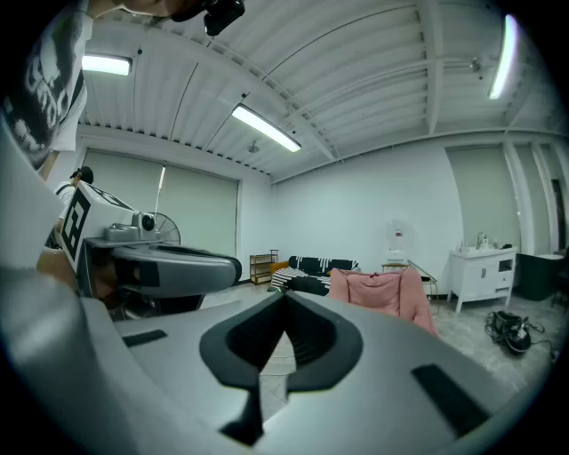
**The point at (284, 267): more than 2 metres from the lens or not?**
Yes.

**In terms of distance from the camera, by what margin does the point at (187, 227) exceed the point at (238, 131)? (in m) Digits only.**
0.4

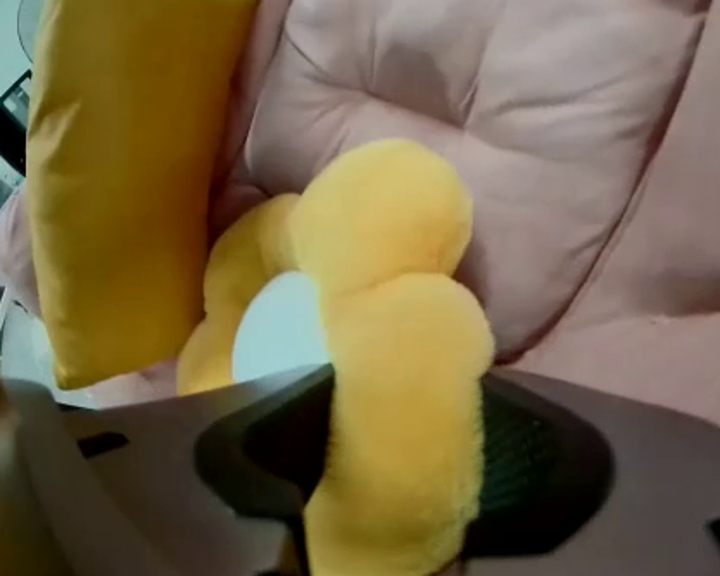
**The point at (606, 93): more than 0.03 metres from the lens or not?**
Yes.

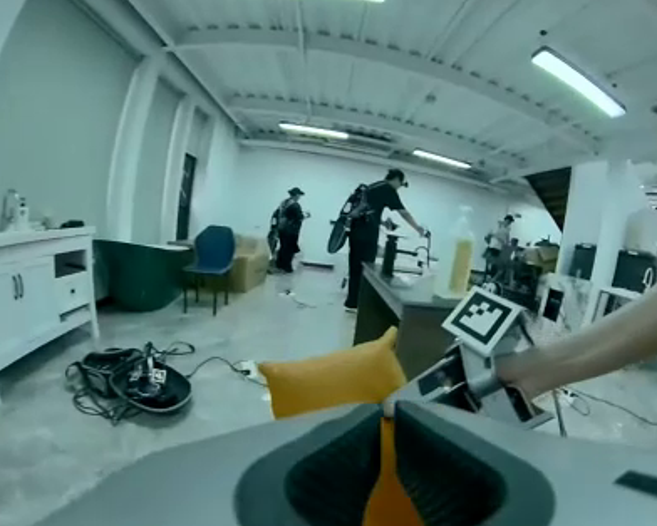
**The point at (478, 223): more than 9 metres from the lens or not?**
No.

